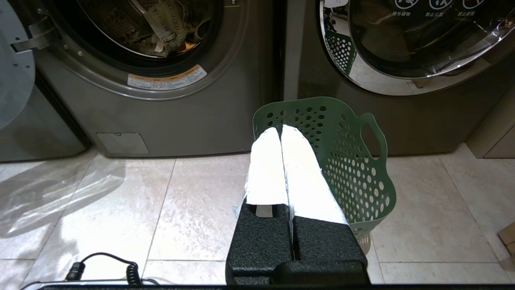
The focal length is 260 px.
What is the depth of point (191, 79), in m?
0.775
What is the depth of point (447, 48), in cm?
68.5
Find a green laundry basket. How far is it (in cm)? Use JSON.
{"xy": [328, 123], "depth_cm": 80.8}
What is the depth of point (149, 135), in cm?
92.7
